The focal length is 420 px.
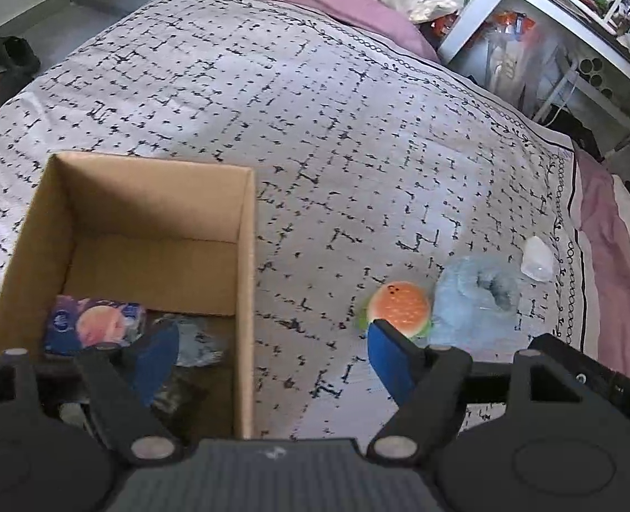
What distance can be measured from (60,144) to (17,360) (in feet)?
1.198

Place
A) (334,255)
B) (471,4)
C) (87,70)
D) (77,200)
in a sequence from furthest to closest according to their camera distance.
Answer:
(471,4), (87,70), (334,255), (77,200)

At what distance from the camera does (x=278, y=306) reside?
0.330 meters

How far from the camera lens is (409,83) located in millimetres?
581

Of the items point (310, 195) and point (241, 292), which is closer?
point (241, 292)

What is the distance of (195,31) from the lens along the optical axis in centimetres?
50.4

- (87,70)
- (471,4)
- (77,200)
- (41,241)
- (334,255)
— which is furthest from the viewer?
(471,4)

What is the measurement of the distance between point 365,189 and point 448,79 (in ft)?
1.115

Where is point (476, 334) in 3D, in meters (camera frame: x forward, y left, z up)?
(0.302, -0.127, -0.062)

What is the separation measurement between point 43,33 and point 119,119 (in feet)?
3.957

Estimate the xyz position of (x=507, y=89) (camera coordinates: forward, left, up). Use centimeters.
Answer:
(91.0, -49.9, 41.0)

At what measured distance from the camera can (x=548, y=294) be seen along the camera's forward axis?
1.401ft

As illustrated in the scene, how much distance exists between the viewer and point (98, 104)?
0.389 metres

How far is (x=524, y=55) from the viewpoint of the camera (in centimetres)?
84.0

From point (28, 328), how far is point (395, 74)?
58.3 centimetres

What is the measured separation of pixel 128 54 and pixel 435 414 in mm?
537

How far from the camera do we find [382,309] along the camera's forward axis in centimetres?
31.9

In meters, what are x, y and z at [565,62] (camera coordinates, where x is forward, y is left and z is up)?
(0.837, -0.662, 0.476)

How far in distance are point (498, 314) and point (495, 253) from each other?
0.456 feet

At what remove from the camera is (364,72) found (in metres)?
0.565

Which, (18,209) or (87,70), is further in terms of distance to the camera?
(87,70)

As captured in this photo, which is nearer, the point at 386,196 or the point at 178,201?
the point at 178,201

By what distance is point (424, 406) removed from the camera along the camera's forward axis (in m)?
0.076
